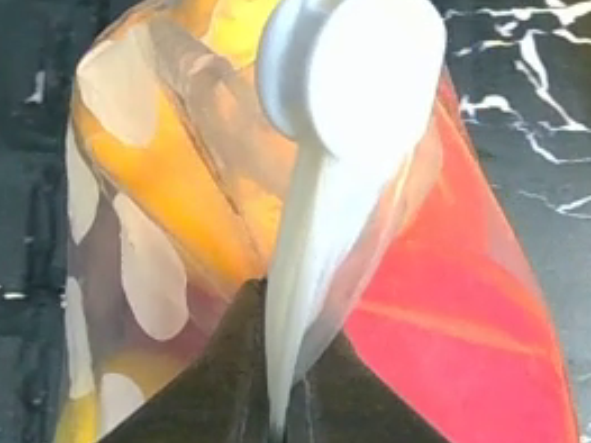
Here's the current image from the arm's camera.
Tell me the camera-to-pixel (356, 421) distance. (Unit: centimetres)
9.1 centimeters.
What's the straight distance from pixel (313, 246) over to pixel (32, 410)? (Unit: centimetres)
28.6 centimeters.
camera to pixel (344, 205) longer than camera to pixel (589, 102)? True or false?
False.
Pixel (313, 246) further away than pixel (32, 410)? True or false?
False.
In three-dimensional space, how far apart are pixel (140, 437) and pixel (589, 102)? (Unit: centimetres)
31.9 centimeters.
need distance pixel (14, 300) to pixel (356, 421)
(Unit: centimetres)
28.1 centimeters.
